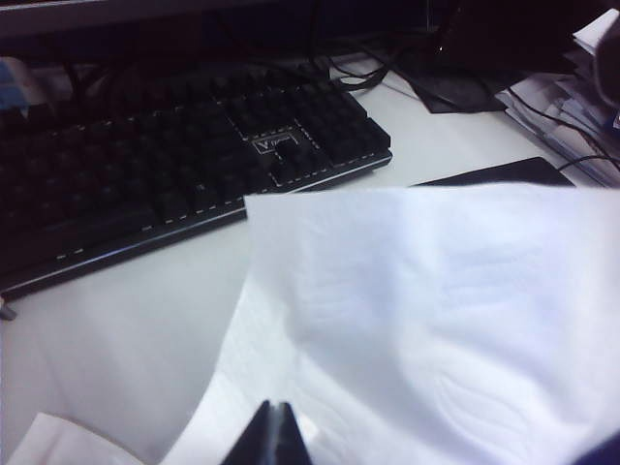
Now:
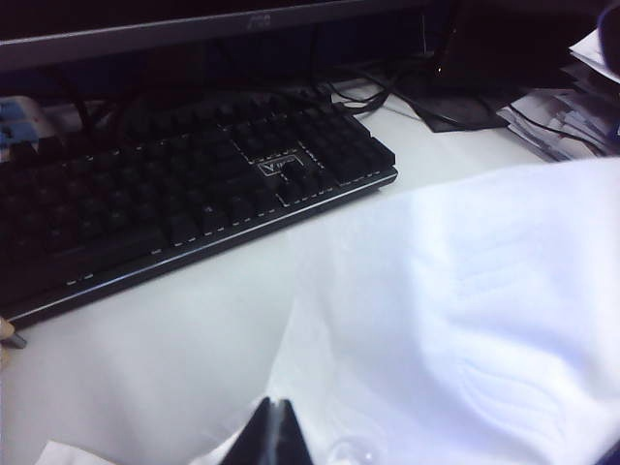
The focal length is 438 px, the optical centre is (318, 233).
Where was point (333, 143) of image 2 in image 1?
[329, 123]
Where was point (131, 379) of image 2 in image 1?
[120, 353]
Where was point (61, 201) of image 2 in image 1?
[51, 173]
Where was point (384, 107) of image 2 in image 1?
[382, 83]
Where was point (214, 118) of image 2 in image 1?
[209, 91]
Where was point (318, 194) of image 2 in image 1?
[311, 174]
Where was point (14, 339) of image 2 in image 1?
[3, 311]
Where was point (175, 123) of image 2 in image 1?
[169, 95]
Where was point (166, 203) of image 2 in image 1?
[157, 179]
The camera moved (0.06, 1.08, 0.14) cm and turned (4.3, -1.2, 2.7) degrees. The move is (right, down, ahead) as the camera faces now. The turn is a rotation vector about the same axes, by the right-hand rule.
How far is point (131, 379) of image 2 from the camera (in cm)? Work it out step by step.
Match in image 1: (120, 353)
Lens distortion: small
Without the rotation = (120, 353) rotated by (-4.3, 1.2, -2.7) degrees = (133, 397)
Disparity in y = 397 - 379 = 18 px
Pixels from centre = 397 - 233 = 164 px
Depth = (focal length * move down - pixels from centre * move ahead) / disparity = (438 * 1.08 - 164 * 0.14) / 18 = (473.04 - 22.96) / 18 = 450.08 / 18 = 25.0 cm
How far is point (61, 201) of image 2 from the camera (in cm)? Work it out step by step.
Match in image 1: (51, 173)
Lens distortion: small
Without the rotation = (51, 173) rotated by (-4.3, 1.2, -2.7) degrees = (63, 219)
Disparity in y = 219 - 201 = 18 px
Pixels from centre = 219 - 233 = -14 px
Depth = (focal length * move down - pixels from centre * move ahead) / disparity = (438 * 1.08 - (-14) * 0.14) / 18 = (473.04 - (-1.96)) / 18 = 475 / 18 = 26.4 cm
